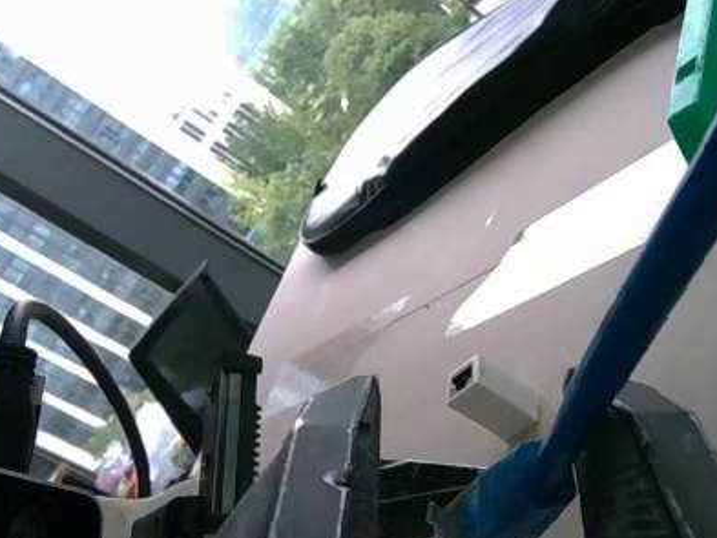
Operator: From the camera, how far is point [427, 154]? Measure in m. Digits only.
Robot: 0.556
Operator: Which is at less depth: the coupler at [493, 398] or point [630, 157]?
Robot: coupler at [493, 398]
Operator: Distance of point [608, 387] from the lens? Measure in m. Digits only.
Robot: 0.076
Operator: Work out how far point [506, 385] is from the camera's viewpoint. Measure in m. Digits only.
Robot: 0.286
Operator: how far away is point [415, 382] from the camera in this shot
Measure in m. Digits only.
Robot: 0.394
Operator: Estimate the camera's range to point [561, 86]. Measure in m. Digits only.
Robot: 0.472
